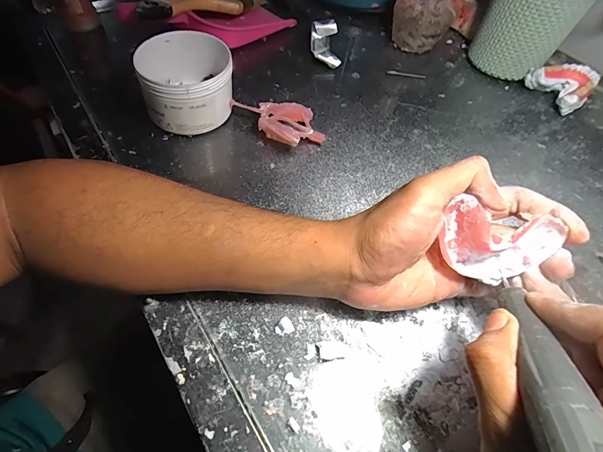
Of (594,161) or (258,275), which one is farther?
(594,161)

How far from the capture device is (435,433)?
236 mm

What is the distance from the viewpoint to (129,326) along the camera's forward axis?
1024mm

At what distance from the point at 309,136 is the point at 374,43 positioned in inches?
9.11

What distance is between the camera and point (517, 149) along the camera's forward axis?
0.403m

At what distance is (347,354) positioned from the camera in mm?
253

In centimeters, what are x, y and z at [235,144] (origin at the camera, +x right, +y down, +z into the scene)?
(-6.9, -8.4, 35.7)

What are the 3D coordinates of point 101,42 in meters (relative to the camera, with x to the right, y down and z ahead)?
(-0.264, -0.242, 0.437)

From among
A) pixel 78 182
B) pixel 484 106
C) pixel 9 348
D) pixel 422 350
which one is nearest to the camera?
pixel 78 182

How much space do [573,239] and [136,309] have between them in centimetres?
106.8

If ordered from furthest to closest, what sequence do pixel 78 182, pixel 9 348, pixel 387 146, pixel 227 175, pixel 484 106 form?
1. pixel 9 348
2. pixel 484 106
3. pixel 387 146
4. pixel 227 175
5. pixel 78 182

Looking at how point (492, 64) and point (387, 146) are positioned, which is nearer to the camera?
point (387, 146)

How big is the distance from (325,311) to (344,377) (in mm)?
47

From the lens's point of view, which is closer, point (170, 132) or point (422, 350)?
point (422, 350)

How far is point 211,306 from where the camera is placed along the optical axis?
26.0cm

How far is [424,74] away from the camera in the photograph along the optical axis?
0.465 m

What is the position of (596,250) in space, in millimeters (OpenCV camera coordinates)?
(255, 21, 338)

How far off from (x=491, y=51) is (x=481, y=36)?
0.023 m

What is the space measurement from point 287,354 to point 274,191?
14.7cm

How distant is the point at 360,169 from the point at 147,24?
29.7cm

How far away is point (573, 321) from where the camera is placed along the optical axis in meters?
0.177

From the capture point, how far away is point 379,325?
0.886 ft

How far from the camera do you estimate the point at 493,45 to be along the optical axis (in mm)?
447
